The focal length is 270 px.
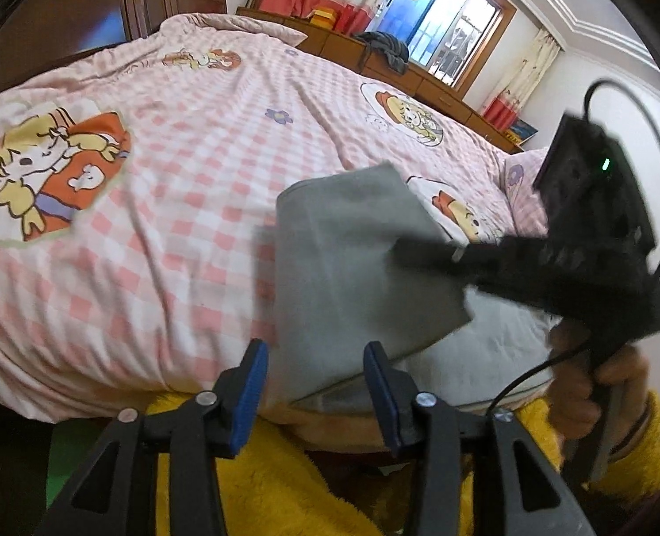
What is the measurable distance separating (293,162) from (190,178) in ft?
0.489

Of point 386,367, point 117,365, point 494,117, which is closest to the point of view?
point 386,367

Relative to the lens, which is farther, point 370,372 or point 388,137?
point 388,137

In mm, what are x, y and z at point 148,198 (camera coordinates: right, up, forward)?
(-154, 61, 190)

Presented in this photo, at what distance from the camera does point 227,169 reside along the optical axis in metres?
0.261

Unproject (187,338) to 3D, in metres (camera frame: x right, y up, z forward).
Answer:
(-0.091, -0.045, 0.153)

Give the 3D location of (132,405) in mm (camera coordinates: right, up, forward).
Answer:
(-154, -108, 151)

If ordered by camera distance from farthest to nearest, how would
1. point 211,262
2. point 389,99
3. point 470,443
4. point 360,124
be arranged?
point 389,99 > point 360,124 > point 211,262 > point 470,443

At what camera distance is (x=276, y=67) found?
63.5 cm

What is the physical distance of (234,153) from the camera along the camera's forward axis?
28.9 centimetres

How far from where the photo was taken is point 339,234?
0.181 metres

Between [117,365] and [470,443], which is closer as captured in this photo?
[470,443]

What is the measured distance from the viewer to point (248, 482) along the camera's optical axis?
12.6 centimetres

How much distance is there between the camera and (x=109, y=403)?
5.62 inches

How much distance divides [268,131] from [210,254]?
27.1 centimetres

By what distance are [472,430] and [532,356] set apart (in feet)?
1.142

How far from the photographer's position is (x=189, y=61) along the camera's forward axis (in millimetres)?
472

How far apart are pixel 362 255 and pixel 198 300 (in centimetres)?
11.3

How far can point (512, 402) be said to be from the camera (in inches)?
9.81

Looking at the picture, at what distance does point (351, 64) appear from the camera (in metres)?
1.802

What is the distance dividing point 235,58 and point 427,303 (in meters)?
0.802

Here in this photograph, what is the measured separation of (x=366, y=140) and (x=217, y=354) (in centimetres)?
51.8

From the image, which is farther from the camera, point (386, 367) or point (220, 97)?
point (220, 97)
